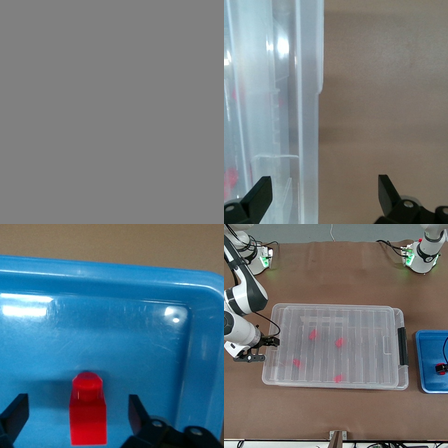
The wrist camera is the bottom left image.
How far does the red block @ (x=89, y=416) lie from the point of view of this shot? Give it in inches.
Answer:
5.7 inches
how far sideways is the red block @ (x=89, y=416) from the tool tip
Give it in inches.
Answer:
Right: 0.4 inches
